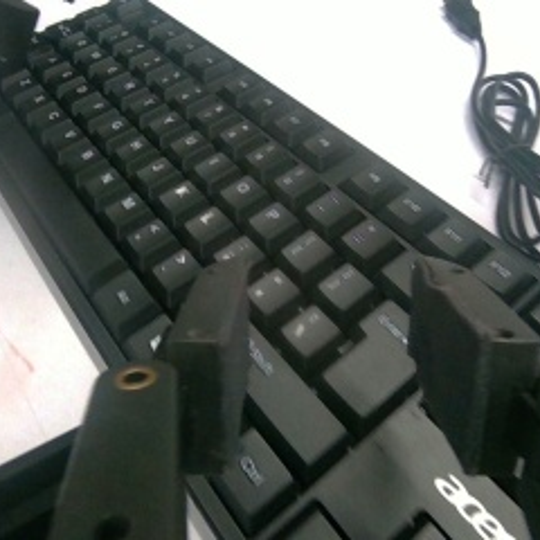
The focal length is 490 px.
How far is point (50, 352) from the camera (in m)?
0.172
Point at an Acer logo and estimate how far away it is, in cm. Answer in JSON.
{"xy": [475, 511], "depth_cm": 12.0}
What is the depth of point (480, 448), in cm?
7.5
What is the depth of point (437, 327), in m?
0.087
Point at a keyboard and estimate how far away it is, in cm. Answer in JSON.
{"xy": [167, 169], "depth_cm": 19.7}
